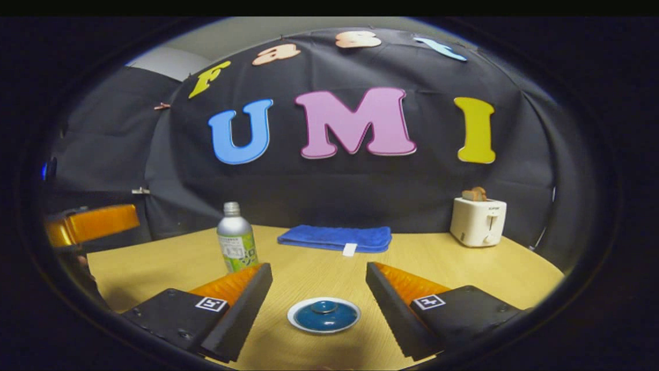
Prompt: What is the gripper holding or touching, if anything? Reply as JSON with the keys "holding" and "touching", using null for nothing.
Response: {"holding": null, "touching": null}

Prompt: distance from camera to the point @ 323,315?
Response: 0.158 m

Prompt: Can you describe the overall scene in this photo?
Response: A gripper with two open jaws reaches over a light wooden table that holds a bottle, a blue towel, a white toaster and a round blue and white dish-like item. Behind the table is a black cloth backdrop with colourful letters spelling "Fast UMI".

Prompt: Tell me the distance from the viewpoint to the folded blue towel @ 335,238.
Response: 0.555 m

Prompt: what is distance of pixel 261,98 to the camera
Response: 0.569 m

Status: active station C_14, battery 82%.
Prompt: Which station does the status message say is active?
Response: The active station is C_14.

